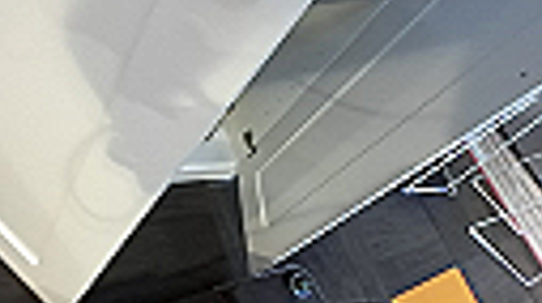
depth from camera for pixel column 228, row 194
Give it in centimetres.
134.7
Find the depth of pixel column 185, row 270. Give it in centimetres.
109.3
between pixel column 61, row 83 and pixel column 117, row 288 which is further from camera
pixel column 117, row 288
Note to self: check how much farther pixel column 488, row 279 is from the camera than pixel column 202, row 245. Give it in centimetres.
72.8
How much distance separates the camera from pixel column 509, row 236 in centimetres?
229.7
